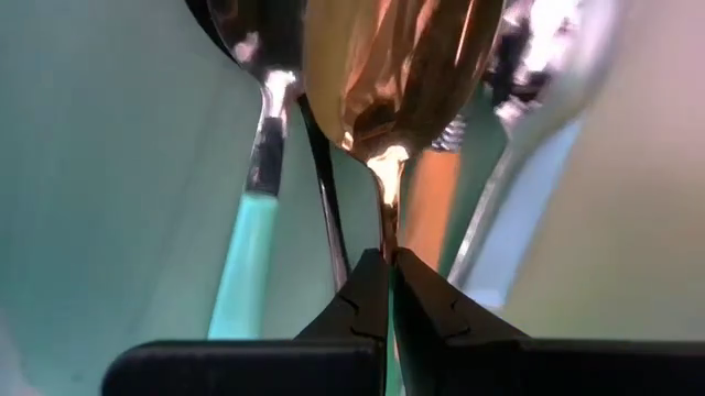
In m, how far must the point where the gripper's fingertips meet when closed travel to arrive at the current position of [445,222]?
0.026

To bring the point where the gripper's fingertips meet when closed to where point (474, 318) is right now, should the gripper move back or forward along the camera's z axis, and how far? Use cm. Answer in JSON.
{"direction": "back", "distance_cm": 4.5}

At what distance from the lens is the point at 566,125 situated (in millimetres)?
108

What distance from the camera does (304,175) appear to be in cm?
10.7

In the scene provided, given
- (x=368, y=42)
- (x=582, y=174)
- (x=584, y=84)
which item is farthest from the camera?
(x=582, y=174)

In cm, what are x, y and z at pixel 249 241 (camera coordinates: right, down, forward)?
(-3.4, 1.3, 11.4)

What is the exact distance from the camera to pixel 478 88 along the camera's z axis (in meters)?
0.099

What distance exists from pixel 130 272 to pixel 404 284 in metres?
0.094

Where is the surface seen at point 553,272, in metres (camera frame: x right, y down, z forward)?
(0.088, 0.032, 0.158)

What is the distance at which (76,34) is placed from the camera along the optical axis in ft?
0.266

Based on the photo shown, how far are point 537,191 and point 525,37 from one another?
50 millimetres

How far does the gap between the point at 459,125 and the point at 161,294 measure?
11.5 cm

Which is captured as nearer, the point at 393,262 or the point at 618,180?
the point at 393,262

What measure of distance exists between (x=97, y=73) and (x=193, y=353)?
83 millimetres

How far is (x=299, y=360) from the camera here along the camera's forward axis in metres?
0.035

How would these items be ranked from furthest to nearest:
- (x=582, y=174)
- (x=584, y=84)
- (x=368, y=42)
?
(x=582, y=174), (x=584, y=84), (x=368, y=42)

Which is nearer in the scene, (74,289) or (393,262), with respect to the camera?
(393,262)

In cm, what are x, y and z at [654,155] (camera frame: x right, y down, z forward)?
(11.2, -1.7, 13.2)

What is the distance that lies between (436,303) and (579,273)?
0.125 metres

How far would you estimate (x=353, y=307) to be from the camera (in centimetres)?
6.8

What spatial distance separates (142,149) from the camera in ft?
0.319

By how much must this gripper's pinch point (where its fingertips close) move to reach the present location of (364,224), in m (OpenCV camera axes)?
(-0.007, -0.011, 0.008)

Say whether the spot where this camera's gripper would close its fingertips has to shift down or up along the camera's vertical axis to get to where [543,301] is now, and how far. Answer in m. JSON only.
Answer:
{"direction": "down", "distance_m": 0.029}

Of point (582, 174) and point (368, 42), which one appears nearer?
point (368, 42)

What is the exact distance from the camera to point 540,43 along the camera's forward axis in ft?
0.306

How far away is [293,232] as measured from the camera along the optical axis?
11.8cm
